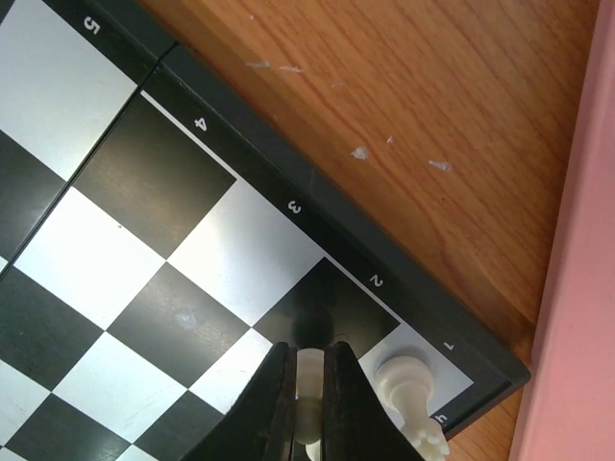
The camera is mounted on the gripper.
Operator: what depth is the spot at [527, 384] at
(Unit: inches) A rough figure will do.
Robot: 5 inches
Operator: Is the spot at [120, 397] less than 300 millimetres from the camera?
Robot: yes
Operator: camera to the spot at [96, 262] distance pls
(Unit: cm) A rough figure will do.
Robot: 11 centimetres
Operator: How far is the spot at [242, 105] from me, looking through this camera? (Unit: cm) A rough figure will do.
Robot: 9 centimetres
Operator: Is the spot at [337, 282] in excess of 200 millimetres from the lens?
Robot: no
